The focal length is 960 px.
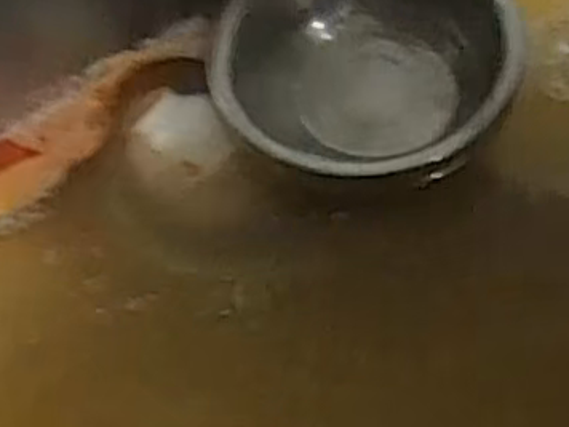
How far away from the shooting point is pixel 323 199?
0.741 m

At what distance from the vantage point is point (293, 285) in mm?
737

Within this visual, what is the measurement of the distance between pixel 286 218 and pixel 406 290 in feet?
0.354

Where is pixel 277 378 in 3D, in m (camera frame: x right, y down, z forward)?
(-0.005, 0.120, 0.708)

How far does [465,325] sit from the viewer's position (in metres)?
0.720

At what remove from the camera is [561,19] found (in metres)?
0.839

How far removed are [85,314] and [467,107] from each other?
1.201ft

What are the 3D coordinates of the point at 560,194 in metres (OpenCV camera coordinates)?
(0.220, -0.015, 0.752)

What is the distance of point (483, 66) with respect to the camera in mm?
809

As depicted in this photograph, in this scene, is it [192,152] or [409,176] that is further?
[192,152]

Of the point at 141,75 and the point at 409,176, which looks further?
the point at 141,75

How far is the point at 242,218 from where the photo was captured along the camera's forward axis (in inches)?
30.08

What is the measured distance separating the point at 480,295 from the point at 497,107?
0.151 metres

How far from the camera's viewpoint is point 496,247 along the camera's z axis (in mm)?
739

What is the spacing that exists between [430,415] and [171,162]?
11.65 inches

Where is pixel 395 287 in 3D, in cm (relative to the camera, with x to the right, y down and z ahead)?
(8.5, 5.6, 73.0)

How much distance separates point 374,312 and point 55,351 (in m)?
0.233

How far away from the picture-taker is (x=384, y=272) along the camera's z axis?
0.733m

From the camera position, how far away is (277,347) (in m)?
0.717

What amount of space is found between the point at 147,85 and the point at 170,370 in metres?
0.261
